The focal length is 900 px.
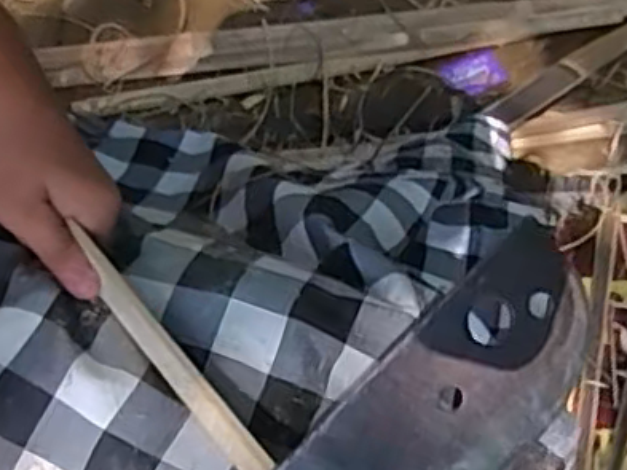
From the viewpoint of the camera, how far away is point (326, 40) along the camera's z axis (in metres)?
1.273

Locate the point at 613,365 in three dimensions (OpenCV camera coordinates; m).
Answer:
(0.201, 0.089, 0.622)

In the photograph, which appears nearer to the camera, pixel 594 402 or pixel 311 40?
pixel 594 402

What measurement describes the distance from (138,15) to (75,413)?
99.8 centimetres

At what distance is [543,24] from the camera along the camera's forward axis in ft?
4.268

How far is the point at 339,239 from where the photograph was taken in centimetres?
48.7

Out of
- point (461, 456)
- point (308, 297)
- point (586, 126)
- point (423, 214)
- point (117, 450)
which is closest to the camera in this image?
point (461, 456)

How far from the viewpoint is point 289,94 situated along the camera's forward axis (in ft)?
4.084

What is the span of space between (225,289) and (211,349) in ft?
0.109

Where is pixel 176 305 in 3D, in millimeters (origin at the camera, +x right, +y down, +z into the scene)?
(-67, 34, 434)

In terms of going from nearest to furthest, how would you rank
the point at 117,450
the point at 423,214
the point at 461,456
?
the point at 461,456 < the point at 117,450 < the point at 423,214

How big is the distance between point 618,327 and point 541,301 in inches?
11.79

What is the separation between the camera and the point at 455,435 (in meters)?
0.355

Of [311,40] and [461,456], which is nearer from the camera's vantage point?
[461,456]

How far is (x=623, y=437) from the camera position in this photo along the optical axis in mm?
600

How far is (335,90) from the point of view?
1247 millimetres

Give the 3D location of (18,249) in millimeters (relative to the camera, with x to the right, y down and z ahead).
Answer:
(-154, 7, 461)

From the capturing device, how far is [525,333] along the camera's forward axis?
367 millimetres

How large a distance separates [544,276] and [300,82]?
35.83 inches

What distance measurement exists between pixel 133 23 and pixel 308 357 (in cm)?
98.3

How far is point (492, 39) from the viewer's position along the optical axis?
1293mm

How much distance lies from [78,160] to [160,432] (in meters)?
0.137

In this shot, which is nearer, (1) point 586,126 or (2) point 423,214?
(2) point 423,214
